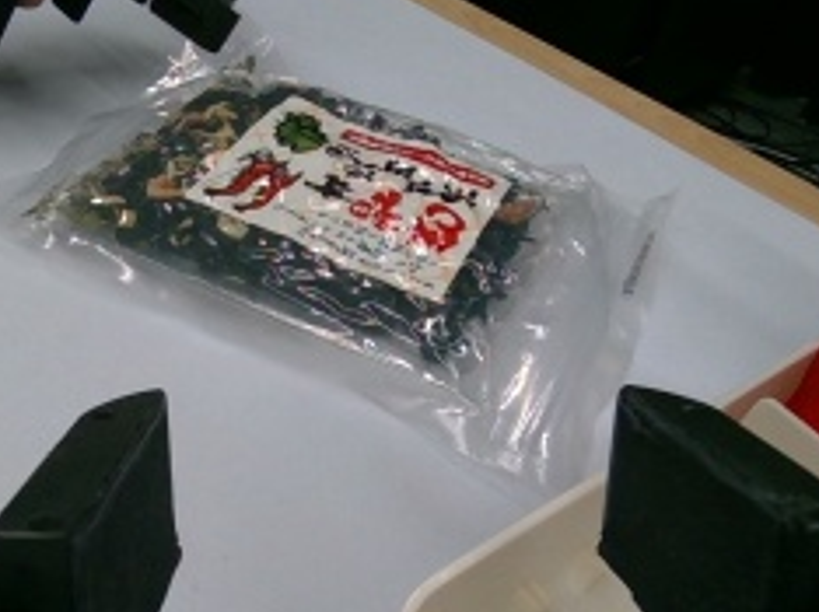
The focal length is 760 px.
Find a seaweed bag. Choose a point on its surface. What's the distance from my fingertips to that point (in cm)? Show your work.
Where the fingertips would meet: pixel (384, 433), depth ≈ 11.2 cm
Seaweed bag: pixel (257, 190), depth ≈ 33.3 cm
Ahead = object depth − fingertip depth = 33.3 − 11.2 = 22.1 cm
Right of the fingertips ≈ -3.8 cm
Down from the fingertips ≈ -9.3 cm
Total distance = √(ahead² + right² + down²) = √(22.1² + (-3.8)² + (-9.3)²) = 24.3 cm
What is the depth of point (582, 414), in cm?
28.8
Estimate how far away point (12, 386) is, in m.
0.280
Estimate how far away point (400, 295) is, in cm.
30.4
